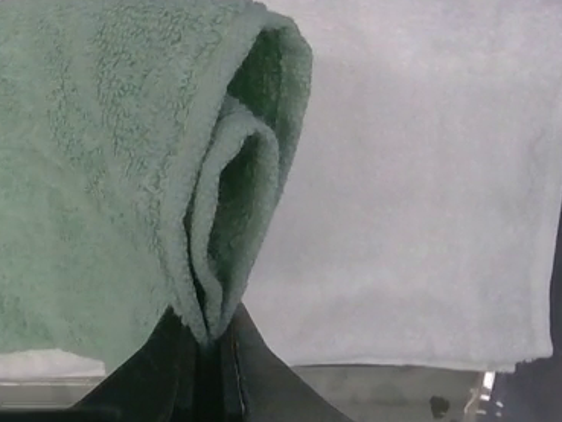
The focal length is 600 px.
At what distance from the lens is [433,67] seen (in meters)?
0.251

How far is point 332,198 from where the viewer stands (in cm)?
24.8

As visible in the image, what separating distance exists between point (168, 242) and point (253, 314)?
148mm

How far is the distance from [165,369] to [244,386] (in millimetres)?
14

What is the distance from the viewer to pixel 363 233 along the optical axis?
10.02 inches

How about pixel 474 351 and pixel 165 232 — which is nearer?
pixel 165 232

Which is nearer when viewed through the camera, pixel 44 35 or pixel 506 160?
pixel 44 35

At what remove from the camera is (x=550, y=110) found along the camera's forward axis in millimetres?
266

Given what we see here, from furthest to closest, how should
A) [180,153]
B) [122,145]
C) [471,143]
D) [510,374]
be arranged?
[510,374], [471,143], [122,145], [180,153]

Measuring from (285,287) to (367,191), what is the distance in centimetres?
5.2

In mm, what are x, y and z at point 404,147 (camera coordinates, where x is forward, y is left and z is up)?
(253, -50, 26)

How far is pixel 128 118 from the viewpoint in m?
0.130

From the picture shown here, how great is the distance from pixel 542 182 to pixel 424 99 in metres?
0.067

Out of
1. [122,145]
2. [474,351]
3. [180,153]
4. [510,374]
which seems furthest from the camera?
[510,374]

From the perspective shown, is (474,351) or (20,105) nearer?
(20,105)

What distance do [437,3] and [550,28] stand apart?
0.048 metres

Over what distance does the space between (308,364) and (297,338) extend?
23mm

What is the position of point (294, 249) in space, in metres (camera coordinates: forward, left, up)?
(0.249, -0.005, -0.016)

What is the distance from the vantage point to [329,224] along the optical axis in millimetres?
250

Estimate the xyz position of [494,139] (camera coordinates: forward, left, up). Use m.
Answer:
(0.262, -0.088, 0.030)

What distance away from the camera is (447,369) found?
31.3 centimetres

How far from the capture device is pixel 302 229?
24.8 cm

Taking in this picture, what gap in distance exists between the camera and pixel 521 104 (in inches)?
10.33
